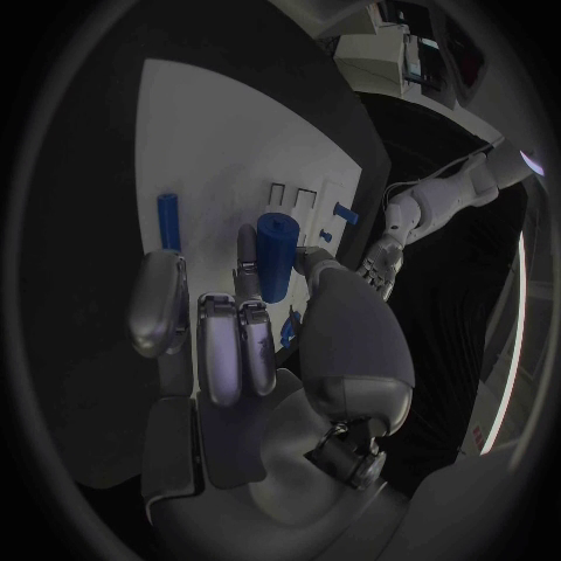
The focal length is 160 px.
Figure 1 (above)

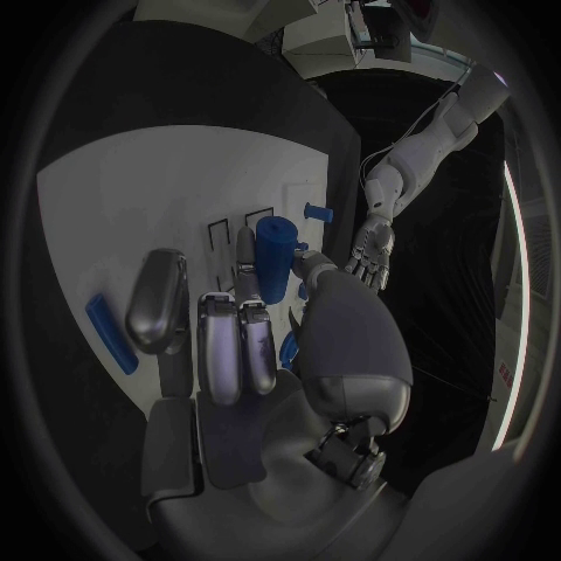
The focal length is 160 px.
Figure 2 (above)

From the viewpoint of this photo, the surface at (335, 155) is 30.0 cm away.
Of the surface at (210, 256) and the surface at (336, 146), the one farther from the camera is the surface at (336, 146).
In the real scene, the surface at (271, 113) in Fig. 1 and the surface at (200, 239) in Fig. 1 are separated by 11.7 cm, point to point.
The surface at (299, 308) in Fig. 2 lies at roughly 31.5 cm from the camera.
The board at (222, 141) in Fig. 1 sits 10.3 cm from the camera.
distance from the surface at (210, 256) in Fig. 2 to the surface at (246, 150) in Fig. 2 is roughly 9.1 cm
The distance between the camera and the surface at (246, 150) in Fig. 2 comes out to 13.5 cm.
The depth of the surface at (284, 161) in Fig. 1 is 15.4 cm.
